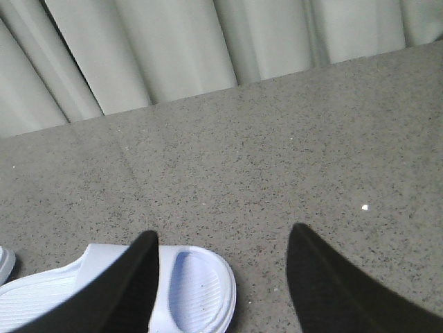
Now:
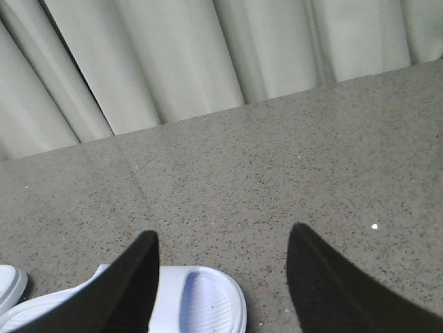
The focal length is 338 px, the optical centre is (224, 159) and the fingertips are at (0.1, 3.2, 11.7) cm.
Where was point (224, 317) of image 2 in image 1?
[214, 296]
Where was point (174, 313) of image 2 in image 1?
[164, 292]
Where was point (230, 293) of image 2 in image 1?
[220, 272]
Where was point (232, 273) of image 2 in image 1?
[222, 253]
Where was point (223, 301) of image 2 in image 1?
[213, 280]
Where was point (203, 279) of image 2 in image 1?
[193, 258]
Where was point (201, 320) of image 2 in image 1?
[191, 299]
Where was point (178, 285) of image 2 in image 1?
[168, 264]
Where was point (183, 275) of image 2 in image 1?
[173, 254]
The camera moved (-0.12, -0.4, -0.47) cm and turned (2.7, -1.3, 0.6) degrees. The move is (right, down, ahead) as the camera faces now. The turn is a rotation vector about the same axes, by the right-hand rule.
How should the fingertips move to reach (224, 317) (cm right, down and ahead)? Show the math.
Same point in image 1: (214, 296)
Lens distortion: small
Without the rotation = (214, 296) rotated by (-2.7, 1.3, -0.6) degrees = (223, 315)
Parallax in y = 315 − 317 = -2 px, too small to triangulate
Depth by eye ≈ 27.1 cm
Right of the camera = (x − centre x) × depth ÷ focal length = (224 − 224) × 27.1 ÷ 338 = 0.0 cm
Down from the camera = (y − centre y) × depth ÷ focal length = (317 − 159) × 27.1 ÷ 338 = 12.7 cm
From the fingertips = (right, down, depth) − fingertips = (0.0, 12.7, 27.1) − (0.1, 3.2, 11.7) = (-0.1, 9.5, 15.4) cm
Between the fingers? no
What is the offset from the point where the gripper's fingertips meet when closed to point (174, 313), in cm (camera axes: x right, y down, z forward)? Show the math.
Same point in image 1: (164, 292)
Lens distortion: small
Without the rotation = (164, 292) rotated by (-2.7, 1.3, -0.6) degrees = (172, 311)
Parallax in x = 172 − 174 = -2 px, too small to triangulate
Depth by eye ≈ 26.3 cm
Right of the camera = (x − centre x) × depth ÷ focal length = (174 − 224) × 26.3 ÷ 338 = -3.9 cm
Down from the camera = (y − centre y) × depth ÷ focal length = (313 − 159) × 26.3 ÷ 338 = 12.0 cm
From the fingertips = (right, down, depth) − fingertips = (-3.9, 12.0, 26.3) − (0.1, 3.2, 11.7) = (-4.0, 8.8, 14.6) cm
Between the fingers? no
